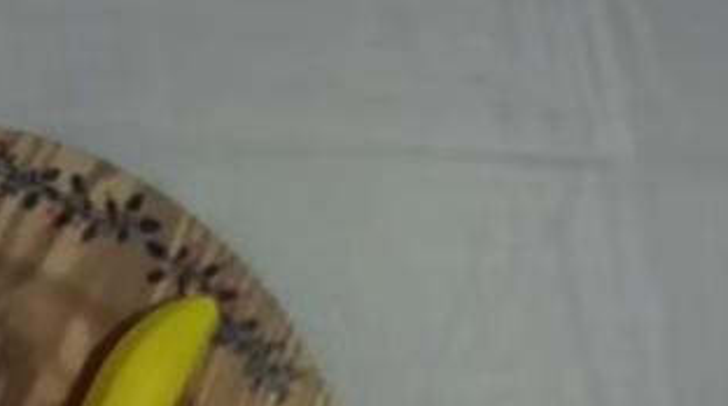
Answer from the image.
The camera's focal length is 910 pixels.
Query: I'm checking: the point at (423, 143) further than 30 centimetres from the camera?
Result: yes
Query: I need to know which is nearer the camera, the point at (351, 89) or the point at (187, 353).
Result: the point at (187, 353)
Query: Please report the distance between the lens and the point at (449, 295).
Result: 44.6 centimetres
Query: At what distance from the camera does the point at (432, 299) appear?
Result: 44.1 centimetres
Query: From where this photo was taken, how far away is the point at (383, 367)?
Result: 42.1 centimetres
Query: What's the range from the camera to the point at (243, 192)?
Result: 42.1 centimetres
